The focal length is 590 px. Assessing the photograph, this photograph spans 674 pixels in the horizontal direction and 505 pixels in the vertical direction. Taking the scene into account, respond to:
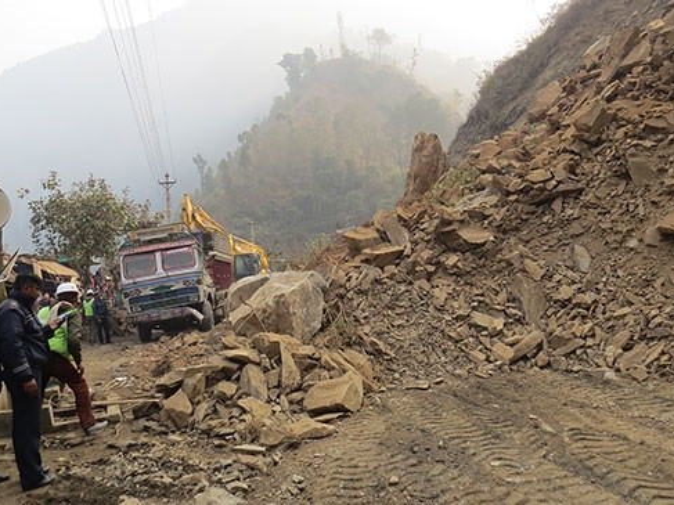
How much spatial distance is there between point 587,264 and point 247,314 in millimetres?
4204

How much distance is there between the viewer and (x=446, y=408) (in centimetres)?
536

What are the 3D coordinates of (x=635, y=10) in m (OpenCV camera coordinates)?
(6.63, -5.38, 13.10)

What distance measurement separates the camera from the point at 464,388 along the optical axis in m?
5.95

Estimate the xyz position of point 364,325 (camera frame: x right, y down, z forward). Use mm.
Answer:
(339, 901, 7222)

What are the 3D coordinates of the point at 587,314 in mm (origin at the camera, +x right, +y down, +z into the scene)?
(2837, 706, 6680)

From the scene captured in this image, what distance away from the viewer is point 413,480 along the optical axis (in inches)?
150

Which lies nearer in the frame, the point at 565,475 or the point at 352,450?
the point at 565,475

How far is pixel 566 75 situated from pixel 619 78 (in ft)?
13.7

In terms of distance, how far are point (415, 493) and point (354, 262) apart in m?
5.03

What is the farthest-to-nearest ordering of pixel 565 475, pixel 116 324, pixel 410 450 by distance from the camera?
pixel 116 324 > pixel 410 450 > pixel 565 475

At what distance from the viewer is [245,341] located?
21.1 ft

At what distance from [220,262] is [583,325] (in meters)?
14.4

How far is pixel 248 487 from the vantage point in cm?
395

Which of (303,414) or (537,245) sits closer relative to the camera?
(303,414)

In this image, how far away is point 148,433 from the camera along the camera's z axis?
5.21 meters

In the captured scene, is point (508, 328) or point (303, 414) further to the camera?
point (508, 328)

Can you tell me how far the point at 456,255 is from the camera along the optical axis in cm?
800

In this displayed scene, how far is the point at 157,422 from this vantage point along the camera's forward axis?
537cm

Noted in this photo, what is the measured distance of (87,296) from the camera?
47.8 feet

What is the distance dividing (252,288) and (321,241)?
4.22 metres

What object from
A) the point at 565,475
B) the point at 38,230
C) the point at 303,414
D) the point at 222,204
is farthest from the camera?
the point at 222,204

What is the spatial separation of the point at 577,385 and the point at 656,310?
4.40ft
